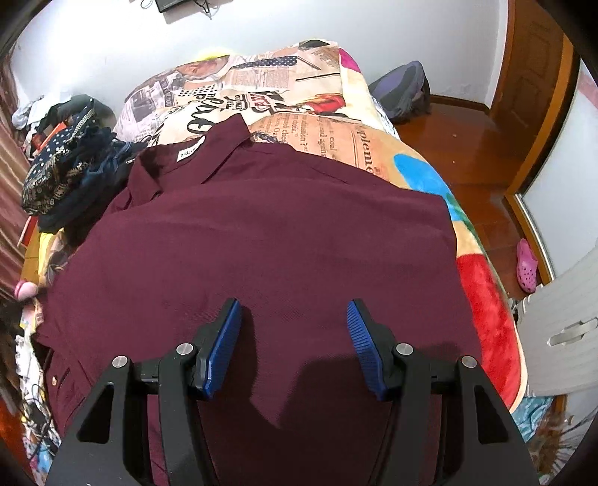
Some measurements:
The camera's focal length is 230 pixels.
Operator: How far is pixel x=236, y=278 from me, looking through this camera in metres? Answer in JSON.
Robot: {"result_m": 0.135}
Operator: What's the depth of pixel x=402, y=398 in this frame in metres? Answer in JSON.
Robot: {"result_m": 0.049}
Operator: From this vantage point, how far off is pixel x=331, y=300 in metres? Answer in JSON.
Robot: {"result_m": 0.125}
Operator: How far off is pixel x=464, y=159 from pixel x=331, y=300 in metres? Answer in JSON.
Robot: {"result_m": 1.317}
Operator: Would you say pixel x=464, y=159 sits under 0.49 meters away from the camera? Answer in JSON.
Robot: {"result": false}
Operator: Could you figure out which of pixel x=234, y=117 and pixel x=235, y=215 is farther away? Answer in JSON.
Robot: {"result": "pixel x=234, y=117"}
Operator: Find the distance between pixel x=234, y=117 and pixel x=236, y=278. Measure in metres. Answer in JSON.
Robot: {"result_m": 0.195}
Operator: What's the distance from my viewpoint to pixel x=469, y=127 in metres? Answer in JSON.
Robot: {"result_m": 1.057}
